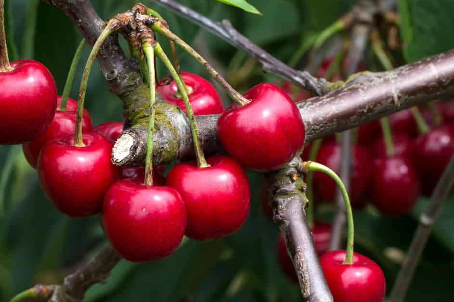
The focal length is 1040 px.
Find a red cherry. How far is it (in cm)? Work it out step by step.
Position in the image: (262, 129)
Opposite edges: (228, 152), (295, 106)
Size in pixels = √((295 − 228)² + (152 − 106)²) = 81 px
Physical size ≈ 2.3 cm
Distance = focal length × physical size / size in pixels = 1040 × 2.3 / 81 = 29.5 cm
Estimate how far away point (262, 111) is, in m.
0.29
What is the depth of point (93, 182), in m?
0.29
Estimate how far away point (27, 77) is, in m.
0.29
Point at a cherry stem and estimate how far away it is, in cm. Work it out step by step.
Position in the image: (152, 113)
Opposite edges: (149, 184), (150, 44)
Size in pixels = √((150 − 149)² + (184 − 44)²) = 140 px
Physical size ≈ 3.9 cm
Distance = focal length × physical size / size in pixels = 1040 × 3.9 / 140 = 29.0 cm
